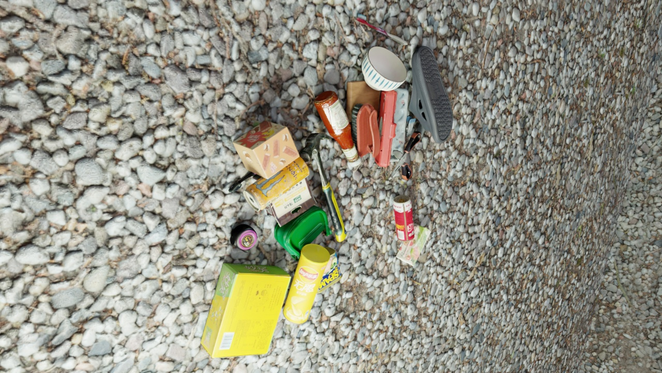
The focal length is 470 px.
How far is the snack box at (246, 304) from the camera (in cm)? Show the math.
Opposite edges: (258, 264), (232, 356)
Actual span ~ 22.6 cm
Span in pixels = sqrt((258 - 232)**2 + (356 - 264)**2) = 96 px
Depth = focal length * actual span / span in pixels = 470 * 22.6 / 96 = 110.6 cm
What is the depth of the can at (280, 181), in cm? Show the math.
Opposite edges: (248, 202), (307, 165)
Actual span ~ 15.3 cm
Span in pixels = sqrt((307 - 248)**2 + (202 - 165)**2) = 70 px
Depth = focal length * actual span / span in pixels = 470 * 15.3 / 70 = 102.7 cm
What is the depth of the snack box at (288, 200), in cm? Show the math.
Opposite edges: (268, 214), (308, 187)
Actual span ~ 11.3 cm
Span in pixels = sqrt((308 - 268)**2 + (214 - 187)**2) = 48 px
Depth = focal length * actual span / span in pixels = 470 * 11.3 / 48 = 110.6 cm
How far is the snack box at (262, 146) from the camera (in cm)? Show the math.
Opposite edges: (243, 163), (290, 133)
Actual span ~ 12.2 cm
Span in pixels = sqrt((290 - 243)**2 + (163 - 133)**2) = 56 px
Depth = focal length * actual span / span in pixels = 470 * 12.2 / 56 = 102.4 cm
